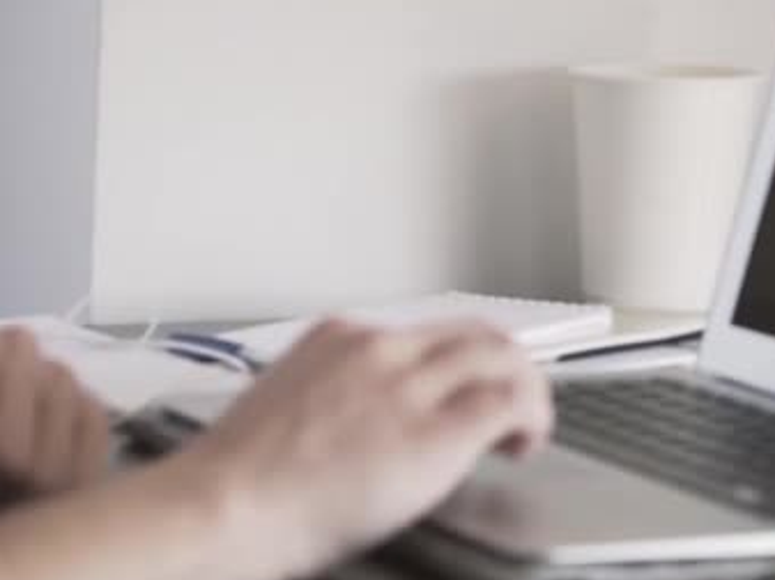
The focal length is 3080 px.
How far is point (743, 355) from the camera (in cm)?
128.4
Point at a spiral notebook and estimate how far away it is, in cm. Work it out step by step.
Pixel: (497, 311)
Edges: (221, 334), (700, 321)
Apparent span = sqrt((700 - 221)^2 + (334 - 321)^2) = 479 px
Real span: about 22.1 cm
Depth = focal length * real span / apparent span = 3080 * 22.1 / 479 = 142.1 cm
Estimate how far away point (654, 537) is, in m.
1.02
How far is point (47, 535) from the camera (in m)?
1.00
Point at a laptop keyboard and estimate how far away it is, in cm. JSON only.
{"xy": [702, 443], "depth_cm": 116.0}
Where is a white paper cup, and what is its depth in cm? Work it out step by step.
Pixel: (661, 178)
Edges: (642, 307), (677, 67)
Apparent span = sqrt((677 - 642)^2 + (307 - 67)^2) = 243 px
Real span: about 12.1 cm
Depth = focal length * real span / apparent span = 3080 * 12.1 / 243 = 153.4 cm
